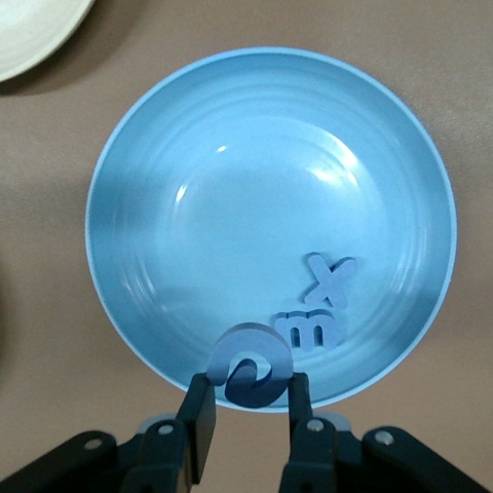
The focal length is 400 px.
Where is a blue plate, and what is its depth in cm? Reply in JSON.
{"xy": [266, 158], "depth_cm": 22.4}
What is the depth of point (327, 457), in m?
0.099
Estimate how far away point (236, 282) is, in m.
0.240
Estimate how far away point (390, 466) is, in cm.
9.8
